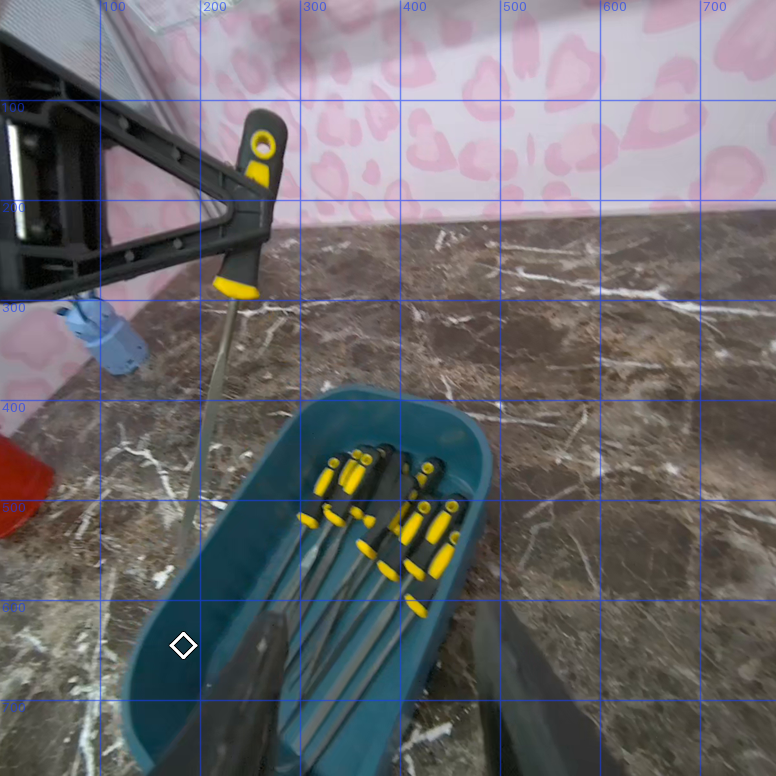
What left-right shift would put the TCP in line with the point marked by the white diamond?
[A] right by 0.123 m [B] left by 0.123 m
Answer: B
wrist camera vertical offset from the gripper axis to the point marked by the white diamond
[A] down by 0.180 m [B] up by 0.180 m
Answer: A
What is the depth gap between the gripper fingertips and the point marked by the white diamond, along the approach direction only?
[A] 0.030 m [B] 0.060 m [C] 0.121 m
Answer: C
